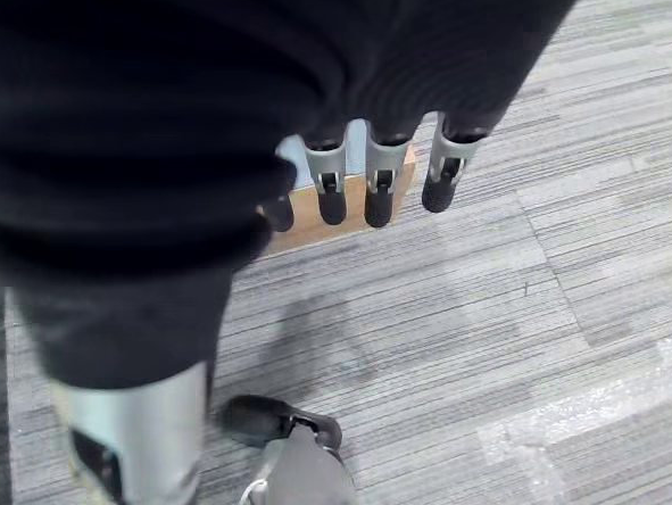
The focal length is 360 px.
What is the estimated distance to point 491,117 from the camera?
113 mm

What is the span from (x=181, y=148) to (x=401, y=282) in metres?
0.56

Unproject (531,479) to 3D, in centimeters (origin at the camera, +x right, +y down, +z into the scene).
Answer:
(27.4, 31.9, 50.4)

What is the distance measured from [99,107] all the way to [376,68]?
5.1cm

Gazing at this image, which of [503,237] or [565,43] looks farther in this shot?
[565,43]

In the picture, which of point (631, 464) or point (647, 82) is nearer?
point (631, 464)

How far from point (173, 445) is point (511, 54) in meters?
0.14

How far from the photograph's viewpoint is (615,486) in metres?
0.50

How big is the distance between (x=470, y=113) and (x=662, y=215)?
71.8 cm

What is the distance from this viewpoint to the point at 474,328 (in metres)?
0.57

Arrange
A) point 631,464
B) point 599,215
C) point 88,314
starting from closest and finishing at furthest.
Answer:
point 88,314 → point 631,464 → point 599,215

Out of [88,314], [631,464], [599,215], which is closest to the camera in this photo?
[88,314]

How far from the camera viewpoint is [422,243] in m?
0.61

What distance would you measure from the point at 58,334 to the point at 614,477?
27.03 inches

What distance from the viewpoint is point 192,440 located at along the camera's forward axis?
0.403 feet

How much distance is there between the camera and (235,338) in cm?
56.0

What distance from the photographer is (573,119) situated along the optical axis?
0.67m

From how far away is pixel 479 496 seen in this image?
1.631 ft

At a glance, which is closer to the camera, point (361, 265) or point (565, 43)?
point (361, 265)

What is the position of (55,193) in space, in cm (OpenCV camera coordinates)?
(-3.7, -0.8, 4.6)

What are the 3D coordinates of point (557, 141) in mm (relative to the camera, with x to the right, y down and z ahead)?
(389, -194, 660)

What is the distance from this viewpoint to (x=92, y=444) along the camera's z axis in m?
0.10

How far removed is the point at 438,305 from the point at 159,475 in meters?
0.51
